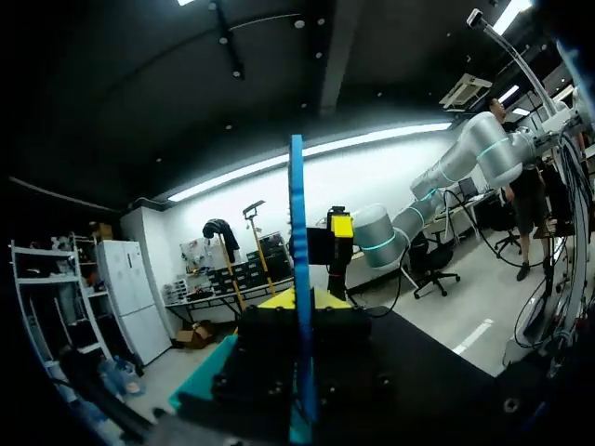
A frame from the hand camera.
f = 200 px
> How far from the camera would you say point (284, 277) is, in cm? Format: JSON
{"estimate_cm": 270.5}
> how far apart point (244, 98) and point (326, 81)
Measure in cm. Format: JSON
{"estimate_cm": 127.0}
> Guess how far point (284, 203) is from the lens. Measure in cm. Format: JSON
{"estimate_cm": 318.8}
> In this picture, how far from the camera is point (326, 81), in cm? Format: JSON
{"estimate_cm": 237.8}
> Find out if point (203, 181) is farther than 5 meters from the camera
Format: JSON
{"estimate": false}
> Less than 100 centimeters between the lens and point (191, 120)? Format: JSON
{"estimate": false}
